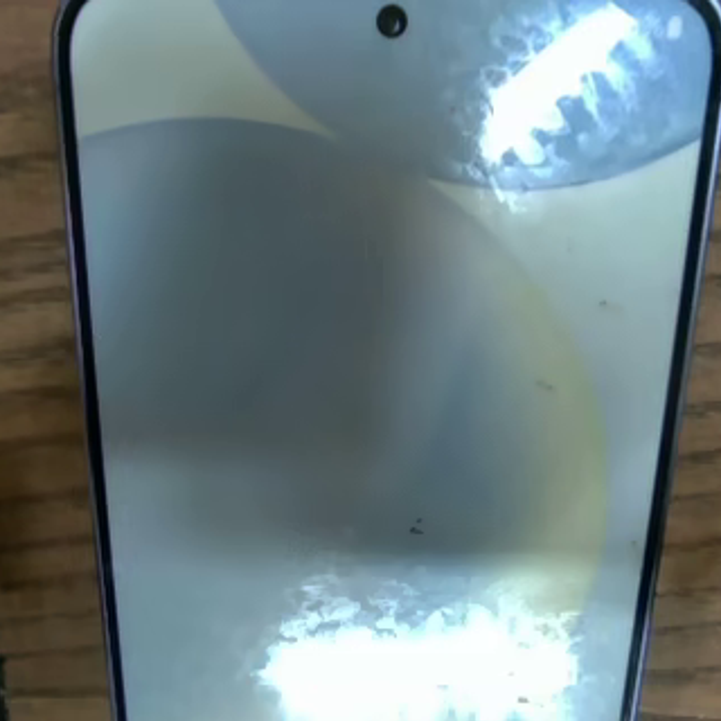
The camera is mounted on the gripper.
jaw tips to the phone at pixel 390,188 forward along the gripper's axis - 16 millimetres.
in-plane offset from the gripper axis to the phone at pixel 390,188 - Right: 5 millimetres, up: 58 millimetres.
